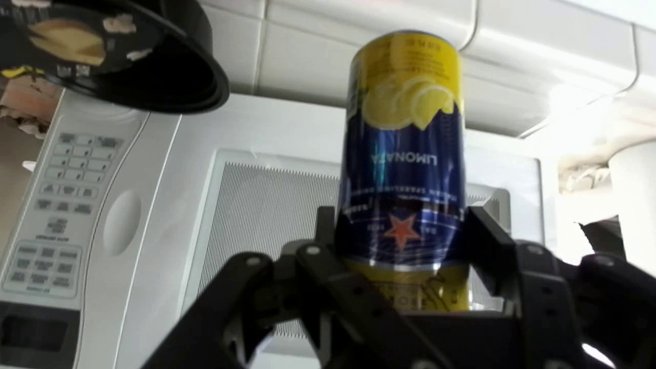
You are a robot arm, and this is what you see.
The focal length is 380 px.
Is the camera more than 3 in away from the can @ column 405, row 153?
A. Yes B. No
A
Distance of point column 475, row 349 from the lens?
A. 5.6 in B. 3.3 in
B
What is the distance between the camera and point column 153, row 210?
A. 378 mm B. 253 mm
A
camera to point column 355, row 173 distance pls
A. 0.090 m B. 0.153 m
B
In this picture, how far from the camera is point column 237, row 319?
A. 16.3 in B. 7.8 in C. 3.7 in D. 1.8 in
C
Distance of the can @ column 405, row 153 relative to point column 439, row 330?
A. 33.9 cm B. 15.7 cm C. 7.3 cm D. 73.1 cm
C
